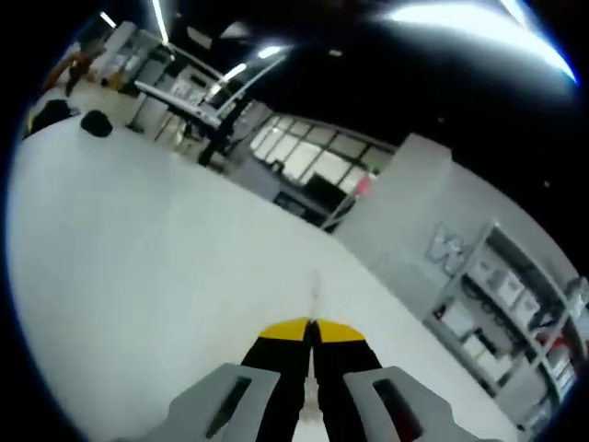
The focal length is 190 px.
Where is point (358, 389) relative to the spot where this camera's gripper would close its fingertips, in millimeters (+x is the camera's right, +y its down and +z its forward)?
(5, -5, -83)

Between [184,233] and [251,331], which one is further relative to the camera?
[184,233]

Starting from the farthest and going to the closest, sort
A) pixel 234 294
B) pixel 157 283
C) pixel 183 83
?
pixel 183 83, pixel 234 294, pixel 157 283

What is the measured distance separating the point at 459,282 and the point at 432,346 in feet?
6.12

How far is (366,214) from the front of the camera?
2.61 metres

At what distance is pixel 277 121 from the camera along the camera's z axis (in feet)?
17.58

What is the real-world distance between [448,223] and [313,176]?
2659 mm

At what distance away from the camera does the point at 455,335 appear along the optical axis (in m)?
1.33

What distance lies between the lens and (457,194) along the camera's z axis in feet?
6.61

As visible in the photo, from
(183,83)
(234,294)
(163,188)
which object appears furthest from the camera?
(183,83)

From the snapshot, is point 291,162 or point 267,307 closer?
point 267,307

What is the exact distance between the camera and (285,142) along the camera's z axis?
195.82 inches

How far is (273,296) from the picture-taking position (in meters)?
0.24

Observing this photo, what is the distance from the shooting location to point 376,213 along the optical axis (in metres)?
2.54

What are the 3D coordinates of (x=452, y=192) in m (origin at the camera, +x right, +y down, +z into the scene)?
(1.942, -0.493, 2.061)

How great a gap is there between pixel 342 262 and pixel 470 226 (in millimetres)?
2293

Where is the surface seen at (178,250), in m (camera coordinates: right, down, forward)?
(-0.142, 0.022, 0.180)

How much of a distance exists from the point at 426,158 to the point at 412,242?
124.2 centimetres

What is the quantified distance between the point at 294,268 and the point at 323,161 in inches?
164.81

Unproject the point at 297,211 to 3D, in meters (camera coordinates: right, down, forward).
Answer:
(-0.119, -0.224, 2.384)

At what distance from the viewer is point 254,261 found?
28.1 cm

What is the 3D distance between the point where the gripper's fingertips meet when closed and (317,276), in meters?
0.28

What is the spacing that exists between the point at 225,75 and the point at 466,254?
7099mm

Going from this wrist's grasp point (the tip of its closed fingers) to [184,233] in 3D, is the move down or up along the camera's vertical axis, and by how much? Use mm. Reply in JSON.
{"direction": "up", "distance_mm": 51}

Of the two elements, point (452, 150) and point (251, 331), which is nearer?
point (251, 331)

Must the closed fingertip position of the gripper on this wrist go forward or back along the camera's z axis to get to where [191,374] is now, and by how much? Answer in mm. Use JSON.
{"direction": "back", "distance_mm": 42}

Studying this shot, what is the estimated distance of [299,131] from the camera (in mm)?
4829
